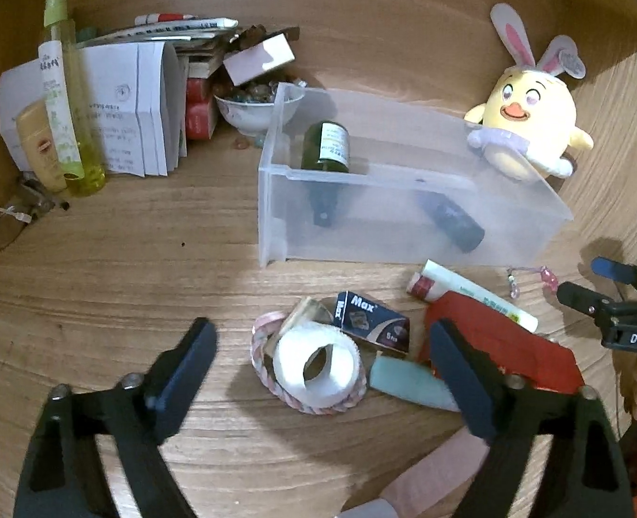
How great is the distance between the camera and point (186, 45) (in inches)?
6.91

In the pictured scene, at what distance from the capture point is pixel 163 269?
0.181 m

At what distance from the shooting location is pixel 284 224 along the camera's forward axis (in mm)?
171

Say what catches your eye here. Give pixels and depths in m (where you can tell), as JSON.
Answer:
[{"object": "red pouch", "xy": [513, 348], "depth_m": 0.140}, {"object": "pink braided band", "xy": [260, 353]}, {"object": "teal tube", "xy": [409, 384], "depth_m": 0.143}, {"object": "Max box", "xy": [373, 322], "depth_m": 0.162}, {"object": "spray bottle", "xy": [66, 93]}, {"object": "dark purple bottle", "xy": [454, 223], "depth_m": 0.180}]

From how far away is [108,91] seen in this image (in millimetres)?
171

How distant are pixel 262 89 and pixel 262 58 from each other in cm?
3.7

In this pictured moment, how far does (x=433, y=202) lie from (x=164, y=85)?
226 millimetres

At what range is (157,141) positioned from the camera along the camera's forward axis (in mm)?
214

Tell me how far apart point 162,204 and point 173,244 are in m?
0.052

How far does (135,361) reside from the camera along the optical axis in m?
0.136

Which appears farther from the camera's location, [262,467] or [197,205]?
[197,205]

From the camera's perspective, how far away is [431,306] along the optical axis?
7.15 inches

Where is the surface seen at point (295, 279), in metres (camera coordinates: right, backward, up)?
(-0.015, -0.194, -0.014)

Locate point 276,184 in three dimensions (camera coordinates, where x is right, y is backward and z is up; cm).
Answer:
(-2.2, -14.5, 3.8)

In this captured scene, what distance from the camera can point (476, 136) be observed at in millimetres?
286

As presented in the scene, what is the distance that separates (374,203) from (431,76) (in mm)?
330

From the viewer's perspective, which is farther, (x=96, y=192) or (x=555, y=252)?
(x=555, y=252)

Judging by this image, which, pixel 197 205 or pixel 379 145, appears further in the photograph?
pixel 379 145
